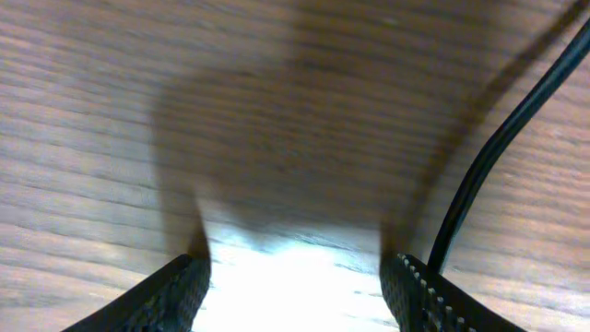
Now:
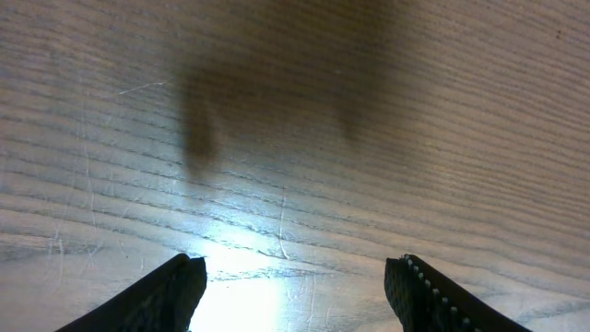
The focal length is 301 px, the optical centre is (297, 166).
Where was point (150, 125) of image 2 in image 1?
[100, 134]
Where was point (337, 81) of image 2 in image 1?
[390, 37]
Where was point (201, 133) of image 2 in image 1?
[174, 140]
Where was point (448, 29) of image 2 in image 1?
out of view
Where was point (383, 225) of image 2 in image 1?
[469, 264]
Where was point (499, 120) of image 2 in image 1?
out of view
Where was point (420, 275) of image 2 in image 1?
on the gripper
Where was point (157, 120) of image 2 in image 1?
[108, 125]
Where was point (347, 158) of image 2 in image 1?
[408, 165]
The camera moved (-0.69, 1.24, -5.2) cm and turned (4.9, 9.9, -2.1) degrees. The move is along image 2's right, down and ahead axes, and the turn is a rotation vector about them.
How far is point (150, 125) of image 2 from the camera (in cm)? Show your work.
In image 1: (100, 134)
Lens distortion: small
With the camera's turn undone = (100, 134) rotated by (-4.9, -9.9, 2.1) degrees = (18, 148)
Disparity in x = 18 − 150 = -132 px
Pixels from centre = 18 − 297 = -279 px
Depth = (focal length × move right − pixels from centre × move ahead) ÷ disparity = (301 × (-0.69) − (-279) × (-5.2)) ÷ (-132) = (-207.69 − 1450.8) ÷ (-132) = -1658.49 ÷ (-132) = 12.6 cm
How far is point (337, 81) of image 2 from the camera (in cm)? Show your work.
In image 1: (390, 37)
Lens distortion: small
With the camera's turn undone = (390, 37) rotated by (-4.9, -9.9, 2.1) degrees = (337, 73)
Disparity in y = 73 − 81 = -8 px, too small to triangulate
Depth ≈ 13.5 cm
